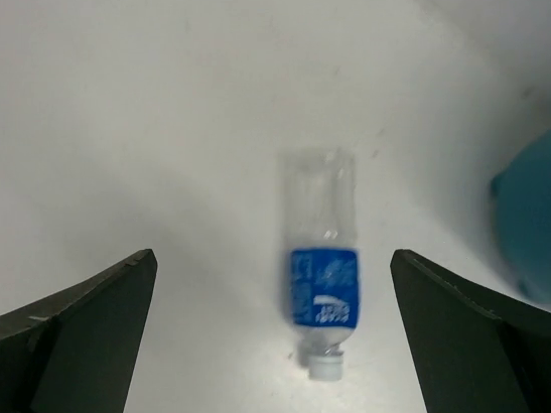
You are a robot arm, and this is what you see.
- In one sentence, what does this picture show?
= A clear plastic bottle with a blue label and a white cap lies on a pale surface between two dark gripper fingers, with part of a teal object at the right edge.
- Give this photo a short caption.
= Plastic bottle between gripper fingers
- the depth at the blue-labelled bottle @ [321, 255] in inches? Digits only.
= 13.7
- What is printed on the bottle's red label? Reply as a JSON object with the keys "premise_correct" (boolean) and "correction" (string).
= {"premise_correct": false, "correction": "The bottle's label is blue with white markings, not red."}
- Estimate the camera's range to pixel [516, 285]. (Unit: inches) Digits only.
= 16.5
- Depth to pixel [246, 398], please. (Unit: inches) Digits only.
= 14.5
- What is the depth value of pixel [506, 102] in inches? Digits only.
= 18.6
